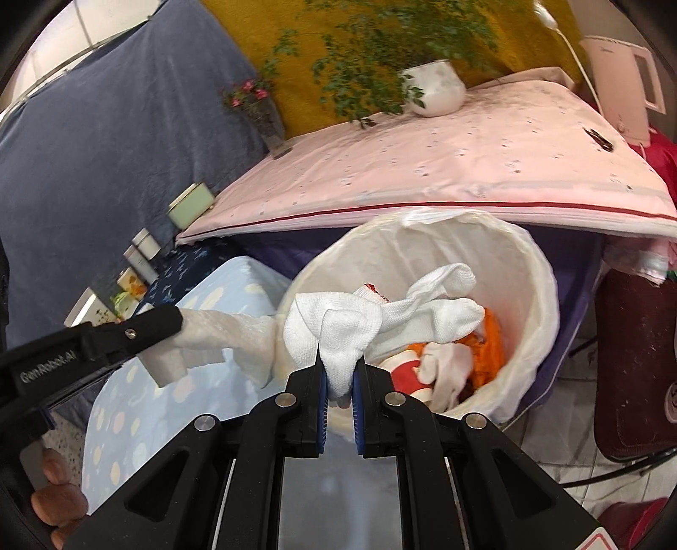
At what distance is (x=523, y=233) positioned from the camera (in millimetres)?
181

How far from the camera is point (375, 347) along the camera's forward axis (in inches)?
5.26

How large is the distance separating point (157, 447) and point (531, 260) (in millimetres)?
448

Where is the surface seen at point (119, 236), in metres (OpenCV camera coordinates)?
(-0.914, -0.198, 0.786)

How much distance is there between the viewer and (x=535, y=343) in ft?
0.391

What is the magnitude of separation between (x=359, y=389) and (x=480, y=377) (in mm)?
221

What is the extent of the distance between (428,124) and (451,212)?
1.215ft

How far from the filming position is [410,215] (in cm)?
27.8

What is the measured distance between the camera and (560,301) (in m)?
0.406

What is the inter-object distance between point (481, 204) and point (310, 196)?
0.262 meters

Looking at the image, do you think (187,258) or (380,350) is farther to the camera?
(187,258)

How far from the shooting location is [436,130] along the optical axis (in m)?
0.431

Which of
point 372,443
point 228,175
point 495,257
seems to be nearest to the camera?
point 372,443

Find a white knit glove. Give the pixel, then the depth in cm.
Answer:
[381, 317], 11.1 cm

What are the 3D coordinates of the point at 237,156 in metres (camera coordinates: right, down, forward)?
(-0.499, -0.622, 1.097)

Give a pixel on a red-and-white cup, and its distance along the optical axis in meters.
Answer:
(402, 372), 0.314 meters

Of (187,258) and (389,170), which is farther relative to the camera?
(187,258)

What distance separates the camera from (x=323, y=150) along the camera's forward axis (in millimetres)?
682

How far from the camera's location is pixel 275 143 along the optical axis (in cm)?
101.4
